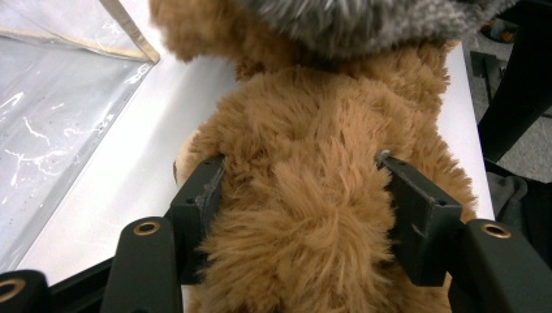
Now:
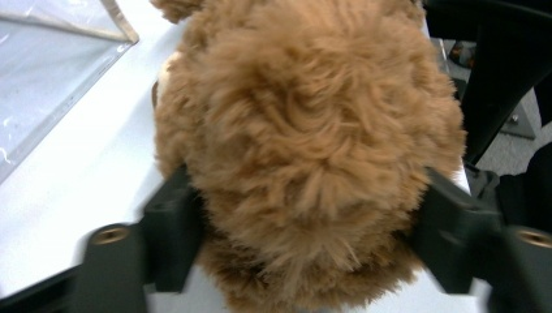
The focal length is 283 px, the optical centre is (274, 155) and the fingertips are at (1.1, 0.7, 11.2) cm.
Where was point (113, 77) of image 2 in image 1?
[138, 103]
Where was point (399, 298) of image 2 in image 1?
out of view
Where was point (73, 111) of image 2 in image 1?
[103, 144]
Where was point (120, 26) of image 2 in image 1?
[141, 47]
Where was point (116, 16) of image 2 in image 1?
[137, 38]
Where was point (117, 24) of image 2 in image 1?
[138, 45]
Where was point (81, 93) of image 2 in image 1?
[109, 123]
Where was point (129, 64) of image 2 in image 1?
[151, 87]
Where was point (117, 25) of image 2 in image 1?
[138, 46]
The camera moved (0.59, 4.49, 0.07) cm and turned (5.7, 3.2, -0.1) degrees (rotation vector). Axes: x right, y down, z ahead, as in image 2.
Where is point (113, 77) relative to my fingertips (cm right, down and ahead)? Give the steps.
Match in image 1: (138, 103)
Lens distortion: small
With the camera's turn undone = (138, 103) rotated by (-5.7, -3.2, 0.1) degrees = (120, 130)
Parallax in y = 130 - 77 = 53 px
Pixels from centre = 130 - 155 = -25 px
Depth = (focal length · move down - pixels from centre · move ahead) / parallax = (283 · 4.49 - (-25) · 0.07) / 53 = (1270.67 - (-1.75)) / 53 = 1272.42 / 53 = 24.0 cm
Right of the camera ≈ -13.8 cm
Down from the camera ≈ -6.7 cm
Offset = (right, down, depth) - fingertips = (-13.8, -6.7, 24.0) - (1.1, 0.7, 11.2) = (-14.9, -7.4, 12.8) cm
If I closed now, would that point be between the fingertips? no
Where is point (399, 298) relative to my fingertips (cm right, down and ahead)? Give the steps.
Match in image 1: out of view, so can't triangulate
Depth by eye ≈ 15.1 cm
Right of the camera = (x - centre x) · depth / focal length = (399 - 274) · 15.1 / 283 = 6.7 cm
Down from the camera = (y - centre y) · depth / focal length = (298 - 155) · 15.1 / 283 = 7.6 cm
Offset = (right, down, depth) - fingertips = (6.7, 7.6, 15.1) - (1.1, 0.7, 11.2) = (5.6, 6.9, 3.9) cm
If I closed now, would that point be between the fingertips? no
